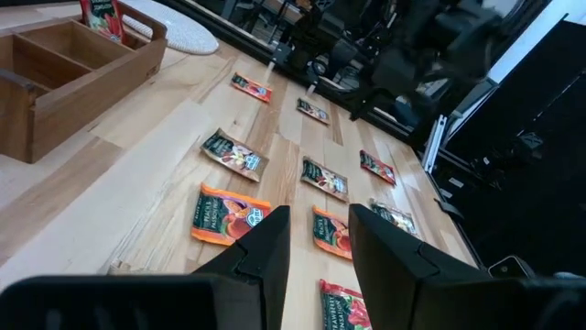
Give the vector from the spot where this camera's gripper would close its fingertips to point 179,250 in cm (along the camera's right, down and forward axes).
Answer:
(-9.9, 4.4, 11.9)

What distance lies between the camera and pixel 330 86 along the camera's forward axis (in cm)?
72.3

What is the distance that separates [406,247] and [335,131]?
0.533 metres

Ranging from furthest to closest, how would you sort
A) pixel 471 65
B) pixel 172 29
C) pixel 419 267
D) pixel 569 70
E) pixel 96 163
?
1. pixel 569 70
2. pixel 172 29
3. pixel 471 65
4. pixel 96 163
5. pixel 419 267

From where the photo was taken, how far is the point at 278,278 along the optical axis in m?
0.077

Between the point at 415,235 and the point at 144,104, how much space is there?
400mm

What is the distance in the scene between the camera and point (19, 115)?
7.93 inches

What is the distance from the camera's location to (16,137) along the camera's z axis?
0.209m

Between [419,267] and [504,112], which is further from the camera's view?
[504,112]

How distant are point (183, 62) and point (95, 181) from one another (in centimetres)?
30.7

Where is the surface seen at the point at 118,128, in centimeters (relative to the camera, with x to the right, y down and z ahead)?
(-17.6, -4.0, 29.5)

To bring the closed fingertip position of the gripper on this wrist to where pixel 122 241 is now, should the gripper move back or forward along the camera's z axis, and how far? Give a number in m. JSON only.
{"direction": "forward", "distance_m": 0.102}

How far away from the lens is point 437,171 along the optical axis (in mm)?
798

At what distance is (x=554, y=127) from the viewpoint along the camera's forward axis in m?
2.010

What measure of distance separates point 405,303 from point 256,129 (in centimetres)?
39.2

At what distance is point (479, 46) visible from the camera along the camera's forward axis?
36.4 cm

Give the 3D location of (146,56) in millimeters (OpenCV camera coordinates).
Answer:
(-174, -132, 346)

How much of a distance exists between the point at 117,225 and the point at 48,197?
0.049 m

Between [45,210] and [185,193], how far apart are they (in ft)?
0.333

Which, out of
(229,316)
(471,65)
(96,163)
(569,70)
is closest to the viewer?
(229,316)

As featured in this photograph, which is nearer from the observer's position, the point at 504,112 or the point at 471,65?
the point at 471,65

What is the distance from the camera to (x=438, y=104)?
76.1cm

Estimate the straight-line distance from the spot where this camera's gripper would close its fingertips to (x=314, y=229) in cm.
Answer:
22.1

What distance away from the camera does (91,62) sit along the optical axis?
1.088 ft

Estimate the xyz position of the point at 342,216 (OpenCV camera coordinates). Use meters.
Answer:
(0.060, 0.060, 0.375)

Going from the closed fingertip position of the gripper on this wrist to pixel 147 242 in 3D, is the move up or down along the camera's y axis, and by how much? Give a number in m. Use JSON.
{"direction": "down", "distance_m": 0.036}
